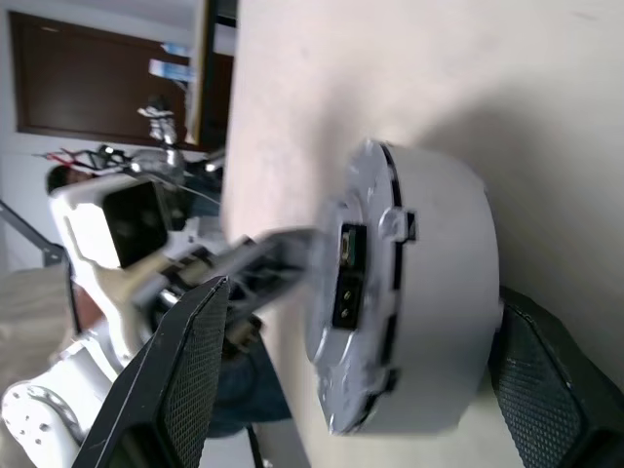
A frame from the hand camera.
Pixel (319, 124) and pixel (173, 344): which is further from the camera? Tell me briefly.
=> That would be pixel (319, 124).
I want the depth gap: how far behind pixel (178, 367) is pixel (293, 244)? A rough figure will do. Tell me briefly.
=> Estimated 10 cm.
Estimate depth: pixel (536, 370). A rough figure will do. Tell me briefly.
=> I'd estimate 7 cm.
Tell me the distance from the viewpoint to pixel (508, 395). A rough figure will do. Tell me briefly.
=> Its depth is about 8 cm.
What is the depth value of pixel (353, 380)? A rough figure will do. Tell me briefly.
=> Estimated at 8 cm.
